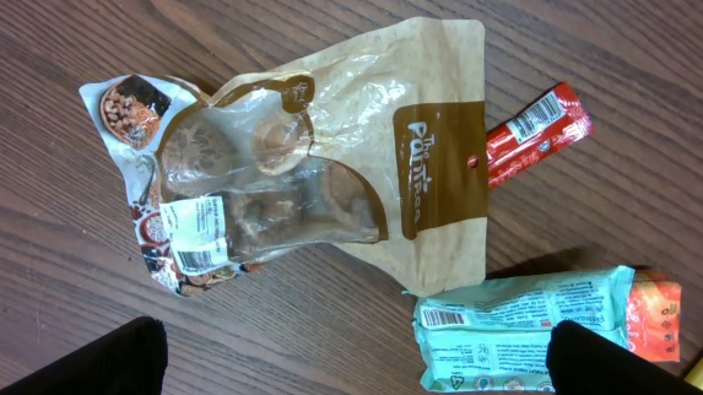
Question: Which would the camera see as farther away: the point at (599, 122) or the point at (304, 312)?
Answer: The point at (304, 312)

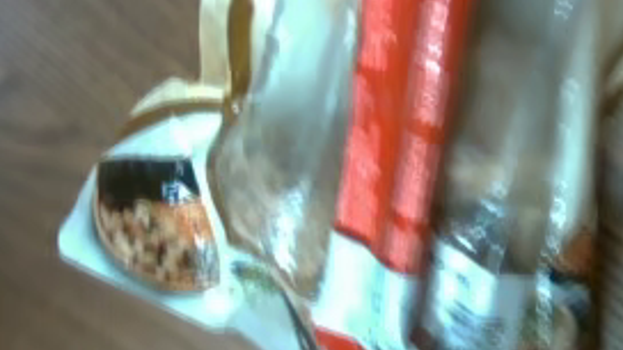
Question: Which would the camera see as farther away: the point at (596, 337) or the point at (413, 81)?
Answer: The point at (596, 337)

